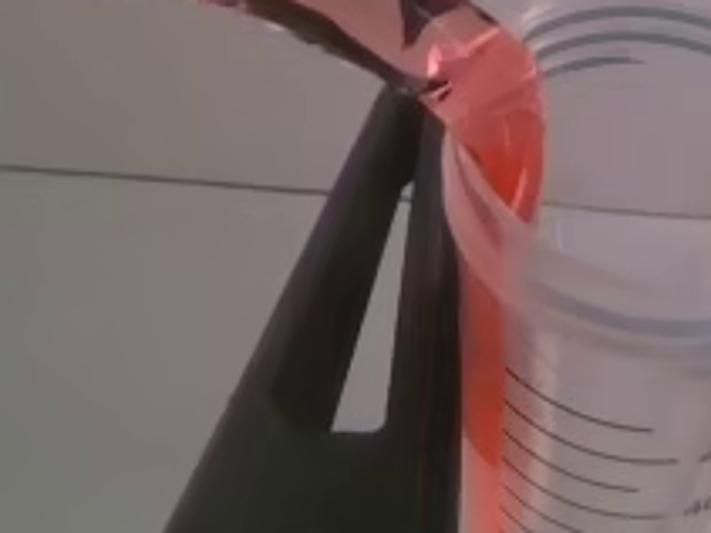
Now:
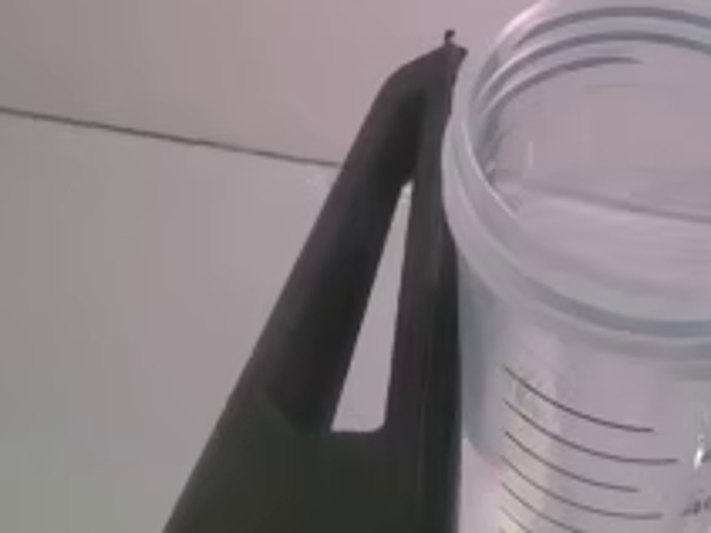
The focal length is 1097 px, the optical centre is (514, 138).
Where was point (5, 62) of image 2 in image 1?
[252, 145]
